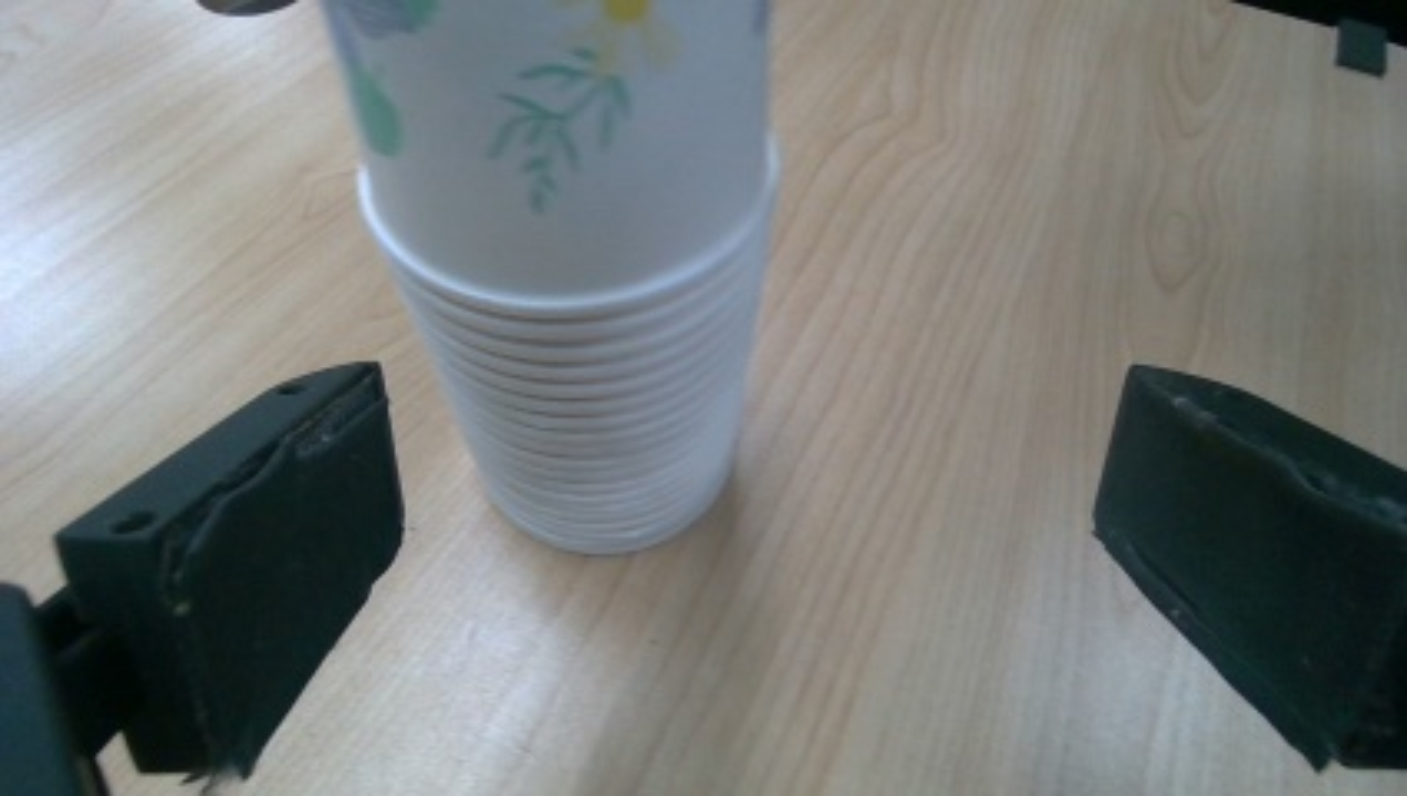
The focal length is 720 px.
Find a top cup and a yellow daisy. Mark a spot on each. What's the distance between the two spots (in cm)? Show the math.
Top cup: at (565, 114), depth ≈ 8.6 cm
Yellow daisy: at (612, 34), depth ≈ 8.0 cm
Difference across the image ≈ 0.9 cm
Depth difference = 8.6 - 8.0 = 0.6 cm
Straight-line distance = √(difference across the image² + depth difference²) = √(0.9² + 0.6²) = 1.1 cm
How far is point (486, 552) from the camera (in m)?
0.188
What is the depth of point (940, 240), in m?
0.262
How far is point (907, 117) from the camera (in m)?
0.303
